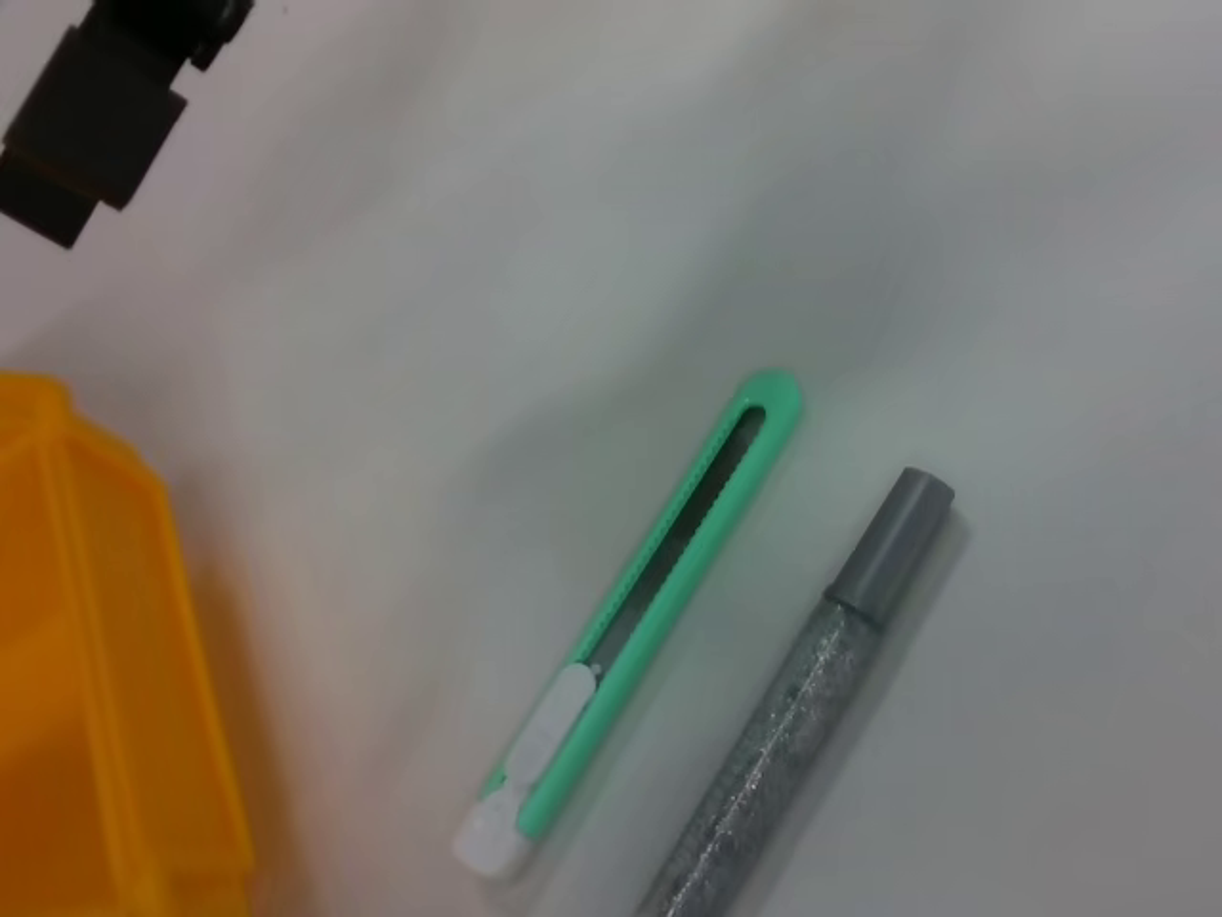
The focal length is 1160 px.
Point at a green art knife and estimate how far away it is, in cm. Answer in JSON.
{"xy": [650, 623], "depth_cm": 25.6}
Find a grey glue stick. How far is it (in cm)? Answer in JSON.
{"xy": [802, 746], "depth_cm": 23.2}
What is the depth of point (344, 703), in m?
0.291
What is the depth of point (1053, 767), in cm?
22.2
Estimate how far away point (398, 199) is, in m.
0.354
